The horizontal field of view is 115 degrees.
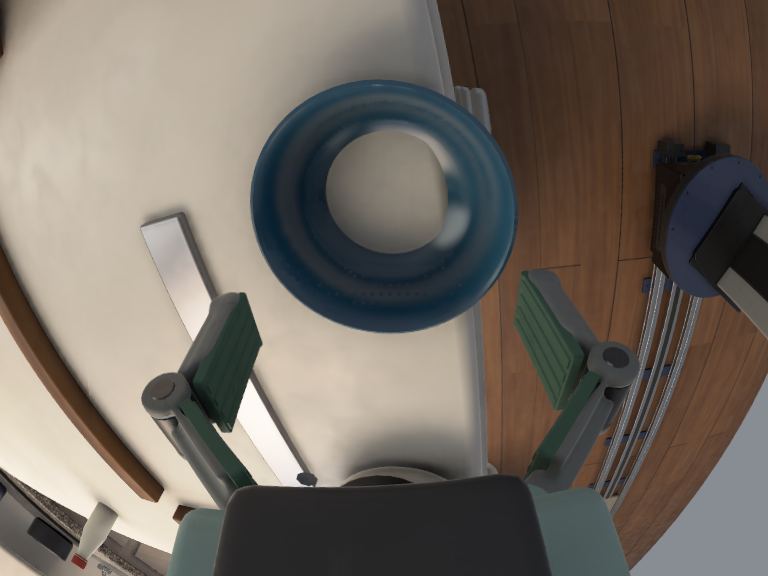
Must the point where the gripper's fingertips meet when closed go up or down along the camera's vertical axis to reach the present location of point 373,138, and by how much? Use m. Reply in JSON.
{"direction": "up", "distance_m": 0.063}

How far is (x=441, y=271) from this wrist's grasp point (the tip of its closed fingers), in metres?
0.031

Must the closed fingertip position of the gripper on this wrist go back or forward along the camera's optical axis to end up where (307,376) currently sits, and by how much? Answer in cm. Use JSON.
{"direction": "forward", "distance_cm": 6.9}

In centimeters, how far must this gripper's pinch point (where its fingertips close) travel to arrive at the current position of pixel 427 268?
3.1

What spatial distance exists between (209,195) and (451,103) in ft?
0.374

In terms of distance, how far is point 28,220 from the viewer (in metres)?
0.180

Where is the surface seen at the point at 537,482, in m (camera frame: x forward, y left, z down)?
(0.071, -0.033, 0.042)

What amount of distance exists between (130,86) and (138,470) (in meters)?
0.360

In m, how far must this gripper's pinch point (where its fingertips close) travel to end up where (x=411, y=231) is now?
0.037

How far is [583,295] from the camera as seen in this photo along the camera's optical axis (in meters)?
1.196

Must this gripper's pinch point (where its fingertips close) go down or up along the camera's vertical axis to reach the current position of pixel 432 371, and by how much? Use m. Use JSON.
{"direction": "down", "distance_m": 0.035}

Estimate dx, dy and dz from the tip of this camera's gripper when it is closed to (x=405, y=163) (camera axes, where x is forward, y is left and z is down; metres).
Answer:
(0.005, -0.008, -0.054)

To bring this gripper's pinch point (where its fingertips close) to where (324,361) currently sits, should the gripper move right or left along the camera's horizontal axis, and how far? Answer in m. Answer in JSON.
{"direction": "left", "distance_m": 0.032}

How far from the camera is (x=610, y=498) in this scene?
5.898ft

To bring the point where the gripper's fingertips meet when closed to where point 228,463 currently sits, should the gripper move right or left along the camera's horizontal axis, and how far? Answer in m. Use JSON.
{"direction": "left", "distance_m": 0.034}

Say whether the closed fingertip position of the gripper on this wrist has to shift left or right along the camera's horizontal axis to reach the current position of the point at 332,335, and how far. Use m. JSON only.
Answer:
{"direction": "left", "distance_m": 0.026}

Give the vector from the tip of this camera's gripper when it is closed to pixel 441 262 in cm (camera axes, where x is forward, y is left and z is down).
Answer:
(1.8, -2.3, -1.7)

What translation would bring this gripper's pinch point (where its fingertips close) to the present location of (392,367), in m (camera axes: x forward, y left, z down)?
(0.057, -0.004, 0.034)

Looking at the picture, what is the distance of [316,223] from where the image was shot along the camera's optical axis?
0.154 metres

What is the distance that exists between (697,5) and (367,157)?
132.9cm
